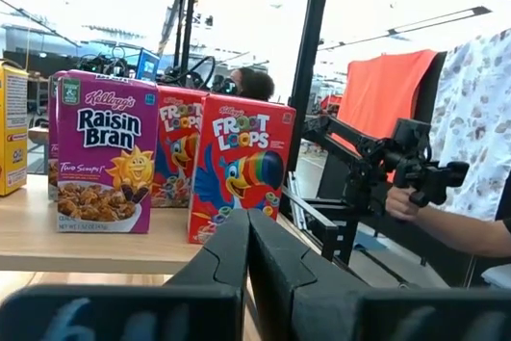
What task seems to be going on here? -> A robot gripper seems to be approaching cereal boxes on a table, perhaps to pick one up.
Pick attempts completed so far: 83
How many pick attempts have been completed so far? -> 83 pick attempts
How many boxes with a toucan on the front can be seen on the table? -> There are two boxes with a toucan on the front.
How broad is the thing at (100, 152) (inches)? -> approximately 2.9 inches
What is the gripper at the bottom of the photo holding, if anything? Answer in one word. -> Nothing
